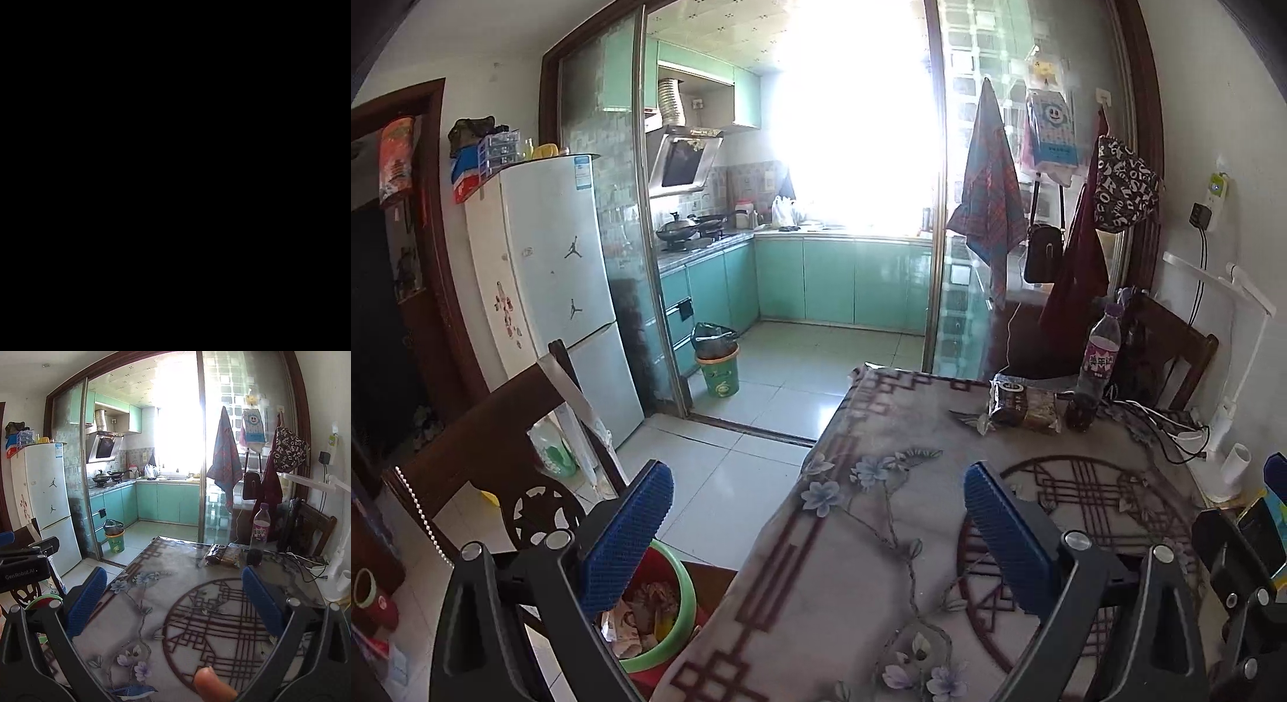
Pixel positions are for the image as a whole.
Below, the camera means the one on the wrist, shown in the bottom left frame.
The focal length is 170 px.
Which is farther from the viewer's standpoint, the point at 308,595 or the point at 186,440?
the point at 186,440

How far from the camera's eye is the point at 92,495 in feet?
6.391

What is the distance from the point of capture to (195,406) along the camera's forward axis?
2.466 meters

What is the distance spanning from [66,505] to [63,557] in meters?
0.592

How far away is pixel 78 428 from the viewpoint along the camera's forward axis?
52.22 inches

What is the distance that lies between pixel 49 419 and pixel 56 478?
101.1 centimetres

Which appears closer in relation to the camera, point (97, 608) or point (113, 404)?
point (97, 608)

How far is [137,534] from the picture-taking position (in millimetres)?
2612

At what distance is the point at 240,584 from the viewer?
1.672 ft

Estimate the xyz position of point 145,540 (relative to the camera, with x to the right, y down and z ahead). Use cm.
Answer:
(-43.5, 21.3, 237.5)

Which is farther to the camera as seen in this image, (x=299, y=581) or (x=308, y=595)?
(x=299, y=581)

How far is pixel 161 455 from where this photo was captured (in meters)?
3.075

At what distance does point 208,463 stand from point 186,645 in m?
1.089

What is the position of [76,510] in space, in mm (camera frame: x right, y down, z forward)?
(-1195, -185, 1753)

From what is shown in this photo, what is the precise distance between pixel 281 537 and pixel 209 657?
1057 mm

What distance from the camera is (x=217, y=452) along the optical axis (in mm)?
995

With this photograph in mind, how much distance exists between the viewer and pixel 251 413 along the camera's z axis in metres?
0.786
